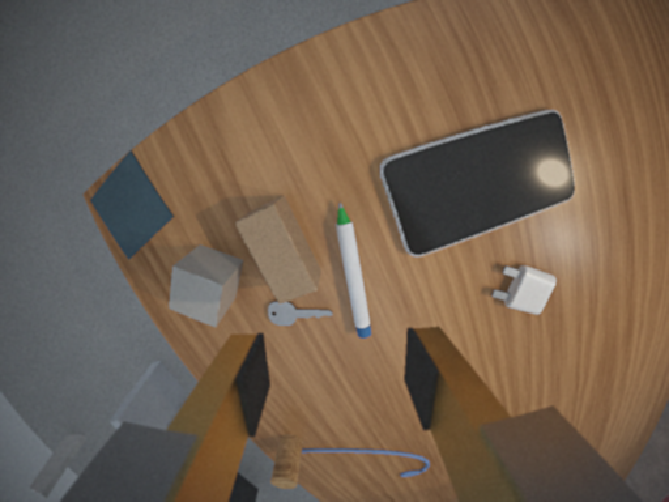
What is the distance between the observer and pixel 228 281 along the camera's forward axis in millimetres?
207

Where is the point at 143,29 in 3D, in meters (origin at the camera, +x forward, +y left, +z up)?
(0.799, 0.723, 0.836)

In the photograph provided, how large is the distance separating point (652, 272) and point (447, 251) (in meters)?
0.293

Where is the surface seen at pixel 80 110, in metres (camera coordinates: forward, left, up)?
(0.900, 1.072, 0.593)

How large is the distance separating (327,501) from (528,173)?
51.2 centimetres

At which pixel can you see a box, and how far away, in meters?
(280,250), 0.199 meters

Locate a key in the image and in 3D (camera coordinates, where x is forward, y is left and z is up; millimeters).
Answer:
(293, 313), at (251, 34, -51)

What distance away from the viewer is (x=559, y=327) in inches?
10.01

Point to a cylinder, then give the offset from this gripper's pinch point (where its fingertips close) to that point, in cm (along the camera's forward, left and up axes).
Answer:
(286, 462), offset (16.4, 5.2, -18.5)

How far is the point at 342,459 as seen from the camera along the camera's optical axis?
0.329 meters

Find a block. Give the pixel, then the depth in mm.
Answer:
(204,284), 196 mm

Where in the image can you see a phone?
(478, 181)

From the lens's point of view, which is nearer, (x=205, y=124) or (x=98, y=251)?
(x=205, y=124)

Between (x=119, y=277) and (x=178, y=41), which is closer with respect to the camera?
(x=178, y=41)

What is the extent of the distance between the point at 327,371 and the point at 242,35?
1.038 m

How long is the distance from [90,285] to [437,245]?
1.592m

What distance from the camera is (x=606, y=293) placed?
24.0cm

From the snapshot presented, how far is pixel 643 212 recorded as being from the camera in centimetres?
20.8

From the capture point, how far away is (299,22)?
810 millimetres

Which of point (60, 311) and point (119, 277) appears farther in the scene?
point (60, 311)

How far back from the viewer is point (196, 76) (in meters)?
0.874

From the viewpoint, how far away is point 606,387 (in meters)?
0.290

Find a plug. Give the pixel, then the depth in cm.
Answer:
[527, 289], 22.6 cm
